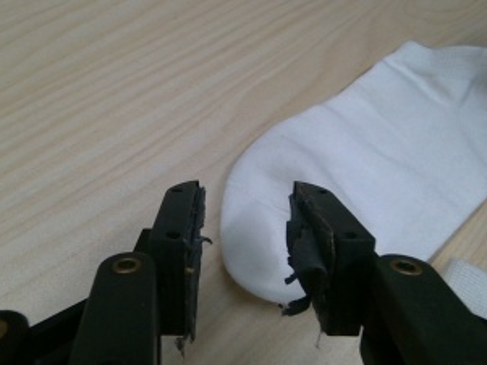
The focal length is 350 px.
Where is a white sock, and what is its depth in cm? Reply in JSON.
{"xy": [427, 133], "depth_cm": 17.6}
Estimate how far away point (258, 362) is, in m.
0.11
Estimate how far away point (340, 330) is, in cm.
7.4
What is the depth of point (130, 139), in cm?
15.2
